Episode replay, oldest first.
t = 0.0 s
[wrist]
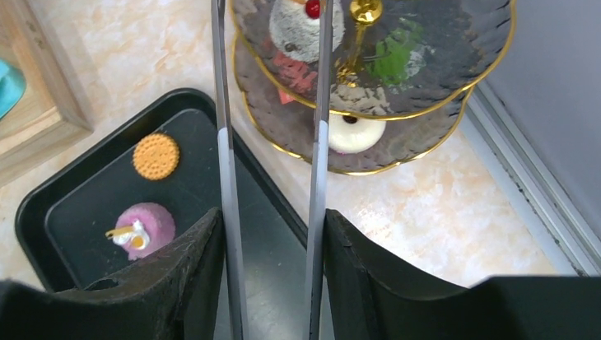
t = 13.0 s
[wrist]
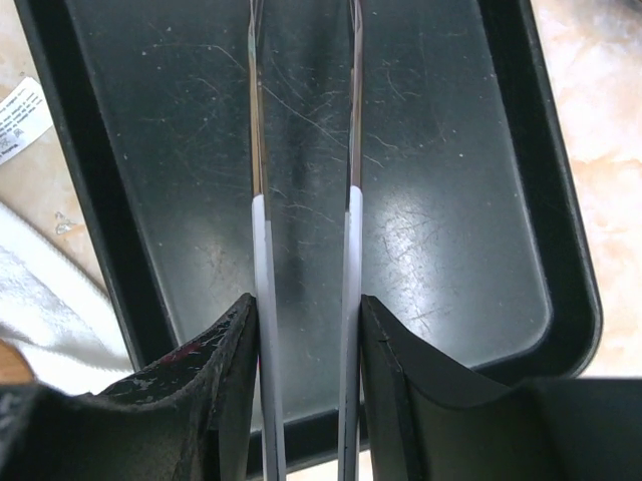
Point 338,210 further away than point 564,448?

yes

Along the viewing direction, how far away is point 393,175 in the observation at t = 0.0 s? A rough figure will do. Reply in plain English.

It's 0.37 m away.

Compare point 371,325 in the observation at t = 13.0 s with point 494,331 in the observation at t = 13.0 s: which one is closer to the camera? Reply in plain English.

Point 371,325 in the observation at t = 13.0 s is in front.

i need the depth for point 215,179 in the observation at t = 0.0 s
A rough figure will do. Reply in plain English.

The depth is 0.37 m.

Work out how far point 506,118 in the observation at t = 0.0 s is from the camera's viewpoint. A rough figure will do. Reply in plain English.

Point 506,118 in the observation at t = 0.0 s sits about 0.41 m away.

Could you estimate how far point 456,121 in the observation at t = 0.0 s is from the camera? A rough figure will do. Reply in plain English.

0.33 m from the camera.

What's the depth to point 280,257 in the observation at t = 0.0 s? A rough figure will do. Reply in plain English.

0.36 m from the camera.

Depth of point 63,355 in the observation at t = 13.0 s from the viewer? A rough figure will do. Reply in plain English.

It's about 0.23 m away.

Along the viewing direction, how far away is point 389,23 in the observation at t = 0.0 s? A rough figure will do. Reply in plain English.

Depth: 0.27 m.

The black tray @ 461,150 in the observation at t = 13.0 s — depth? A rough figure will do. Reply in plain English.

Somewhere near 0.24 m.

